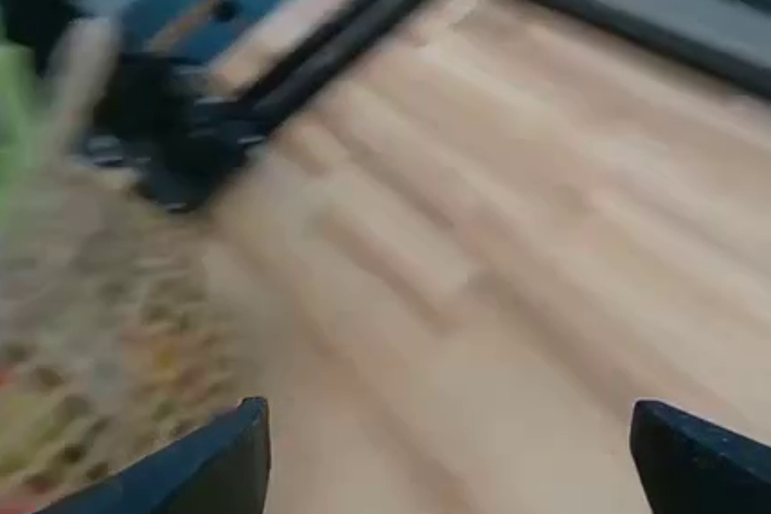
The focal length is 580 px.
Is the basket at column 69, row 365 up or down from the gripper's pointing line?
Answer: down
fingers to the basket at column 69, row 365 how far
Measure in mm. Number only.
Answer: 304
